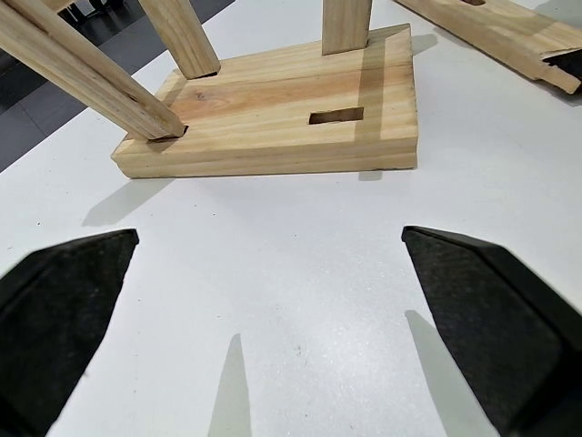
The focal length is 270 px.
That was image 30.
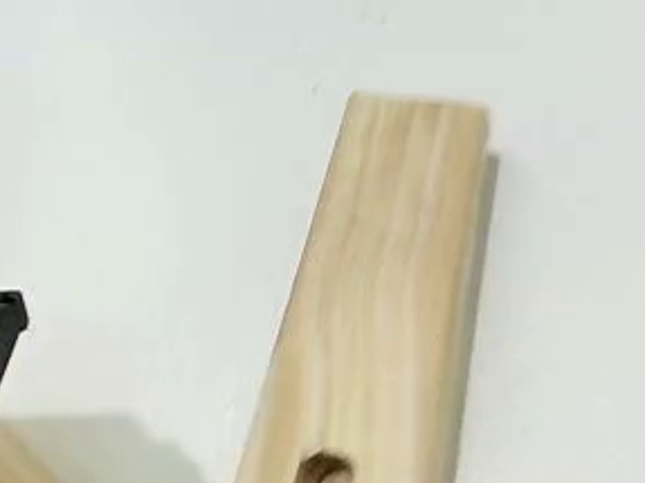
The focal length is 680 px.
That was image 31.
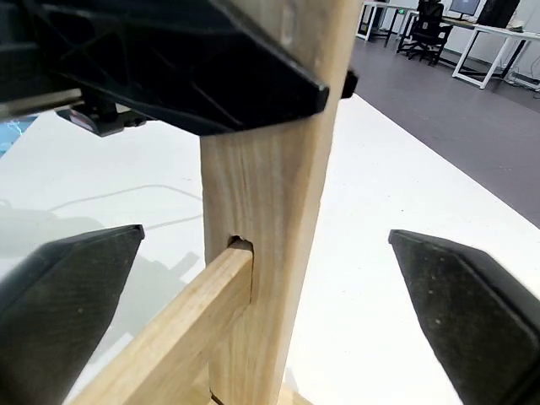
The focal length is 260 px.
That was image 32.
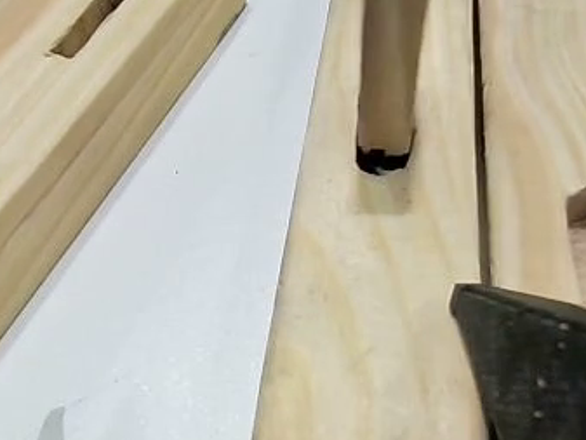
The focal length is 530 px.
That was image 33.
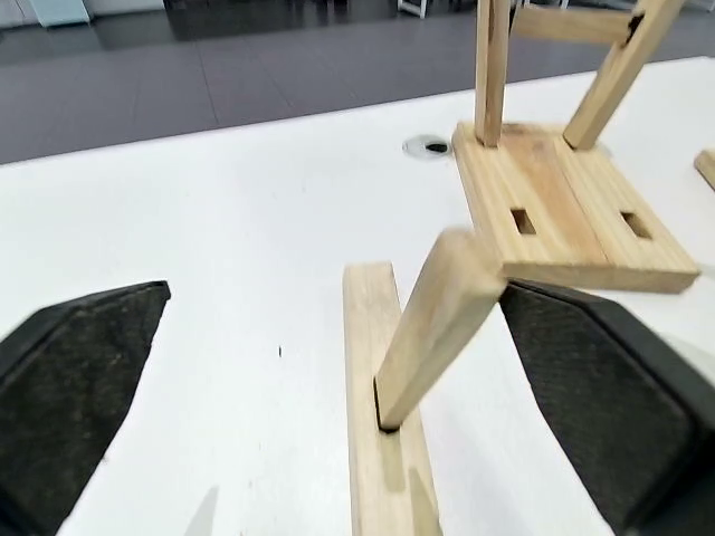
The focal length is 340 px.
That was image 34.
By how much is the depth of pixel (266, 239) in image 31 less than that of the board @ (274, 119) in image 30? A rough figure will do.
3 cm
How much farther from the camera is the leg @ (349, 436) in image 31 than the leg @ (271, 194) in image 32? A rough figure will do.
5 cm
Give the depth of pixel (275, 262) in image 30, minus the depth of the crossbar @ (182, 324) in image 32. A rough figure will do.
11 cm
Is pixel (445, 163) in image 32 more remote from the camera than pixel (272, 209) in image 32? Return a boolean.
true
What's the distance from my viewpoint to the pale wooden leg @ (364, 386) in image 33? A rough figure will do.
approx. 9 cm
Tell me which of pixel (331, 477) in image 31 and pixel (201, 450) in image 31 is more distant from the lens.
pixel (201, 450) in image 31
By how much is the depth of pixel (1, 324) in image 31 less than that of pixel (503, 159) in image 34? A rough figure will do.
28 cm
